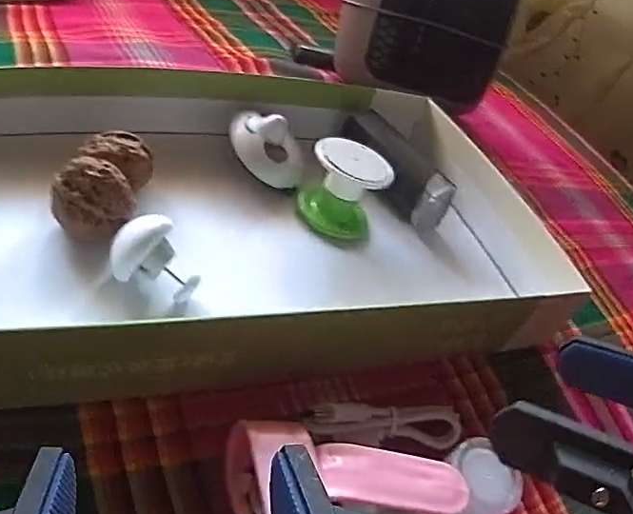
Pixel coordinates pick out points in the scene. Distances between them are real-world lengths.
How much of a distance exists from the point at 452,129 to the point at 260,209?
12.2 cm

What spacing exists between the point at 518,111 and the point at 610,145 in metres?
0.501

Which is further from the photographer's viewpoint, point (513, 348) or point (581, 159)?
point (581, 159)

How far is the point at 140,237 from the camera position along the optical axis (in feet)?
0.578

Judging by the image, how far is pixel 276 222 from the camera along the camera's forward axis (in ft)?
0.802

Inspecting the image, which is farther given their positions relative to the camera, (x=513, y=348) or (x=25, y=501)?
(x=513, y=348)

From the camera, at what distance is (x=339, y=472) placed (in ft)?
0.473

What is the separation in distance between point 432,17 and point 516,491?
11.20 inches

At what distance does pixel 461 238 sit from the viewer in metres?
0.288

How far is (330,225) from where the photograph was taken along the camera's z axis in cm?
24.7

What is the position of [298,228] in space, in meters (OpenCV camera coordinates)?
(-0.007, -0.012, 0.246)

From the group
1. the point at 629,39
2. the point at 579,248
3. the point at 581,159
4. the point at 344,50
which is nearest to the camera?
the point at 579,248

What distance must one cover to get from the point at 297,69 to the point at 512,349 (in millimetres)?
229

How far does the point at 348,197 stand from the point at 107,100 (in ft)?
0.369

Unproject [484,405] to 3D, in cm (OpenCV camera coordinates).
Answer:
(6.5, 5.3, 21.2)

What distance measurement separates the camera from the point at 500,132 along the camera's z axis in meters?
0.431

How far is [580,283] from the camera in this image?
0.235 metres

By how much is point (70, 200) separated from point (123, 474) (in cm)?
9.3

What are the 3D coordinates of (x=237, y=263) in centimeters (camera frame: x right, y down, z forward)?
(-2.9, 0.2, 21.8)

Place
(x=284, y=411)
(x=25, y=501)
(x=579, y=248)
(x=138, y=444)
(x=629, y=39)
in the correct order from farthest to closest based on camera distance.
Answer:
(x=629, y=39) → (x=579, y=248) → (x=284, y=411) → (x=138, y=444) → (x=25, y=501)

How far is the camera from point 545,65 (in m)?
0.782

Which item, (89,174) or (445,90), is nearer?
(89,174)

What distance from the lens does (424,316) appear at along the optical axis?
0.185 metres
